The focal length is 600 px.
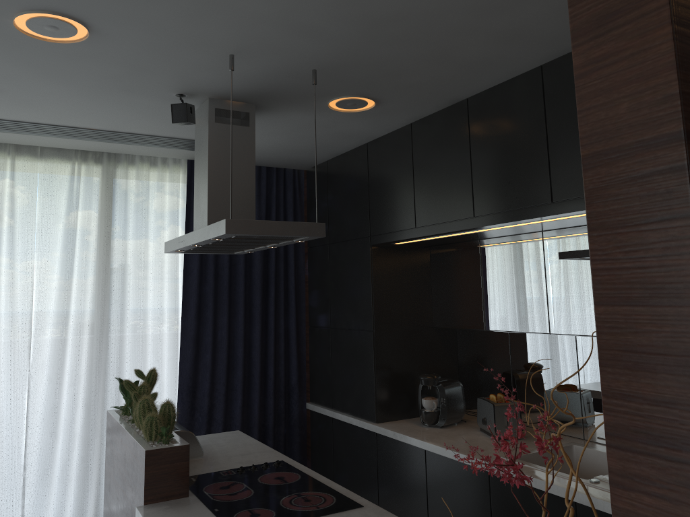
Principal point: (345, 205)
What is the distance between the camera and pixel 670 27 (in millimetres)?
536

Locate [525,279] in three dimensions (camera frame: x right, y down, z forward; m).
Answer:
(1.00, 0.41, 3.30)

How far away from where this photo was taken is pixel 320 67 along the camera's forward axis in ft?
8.66

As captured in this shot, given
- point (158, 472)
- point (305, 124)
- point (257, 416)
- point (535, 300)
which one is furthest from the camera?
point (257, 416)

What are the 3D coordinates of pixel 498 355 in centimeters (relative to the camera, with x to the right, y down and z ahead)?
(96, 94, 372)

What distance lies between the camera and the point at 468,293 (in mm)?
3706

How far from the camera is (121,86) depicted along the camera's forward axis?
281 cm

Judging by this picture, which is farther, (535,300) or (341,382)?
(341,382)

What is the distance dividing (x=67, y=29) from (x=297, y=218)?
8.92ft

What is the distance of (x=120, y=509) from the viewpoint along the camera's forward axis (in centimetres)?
273

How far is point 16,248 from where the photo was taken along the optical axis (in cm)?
379

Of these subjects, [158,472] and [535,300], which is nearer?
[158,472]

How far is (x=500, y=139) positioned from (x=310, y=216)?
209 centimetres

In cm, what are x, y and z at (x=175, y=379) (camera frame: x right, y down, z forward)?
(-117, 120, 409)

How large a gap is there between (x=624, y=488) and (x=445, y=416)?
123 inches

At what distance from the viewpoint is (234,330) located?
4362mm

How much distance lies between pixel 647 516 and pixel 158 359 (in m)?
3.96

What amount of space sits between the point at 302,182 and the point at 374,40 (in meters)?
2.51

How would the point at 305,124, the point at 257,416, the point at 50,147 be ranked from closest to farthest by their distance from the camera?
1. the point at 305,124
2. the point at 50,147
3. the point at 257,416

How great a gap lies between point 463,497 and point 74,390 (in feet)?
8.15

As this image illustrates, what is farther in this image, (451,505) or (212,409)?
(212,409)

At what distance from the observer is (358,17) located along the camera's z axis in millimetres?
2175

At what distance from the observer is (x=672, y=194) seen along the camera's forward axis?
1.73ft
